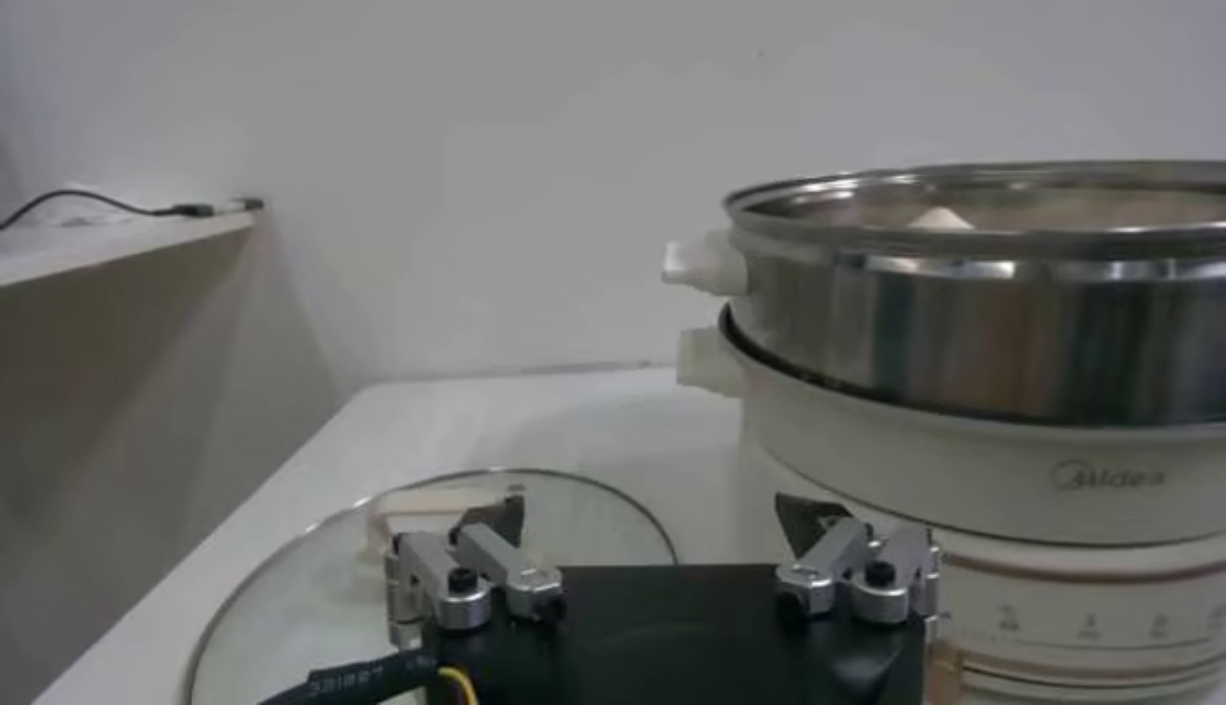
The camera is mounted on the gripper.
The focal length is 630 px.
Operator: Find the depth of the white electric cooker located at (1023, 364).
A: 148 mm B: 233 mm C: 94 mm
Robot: B
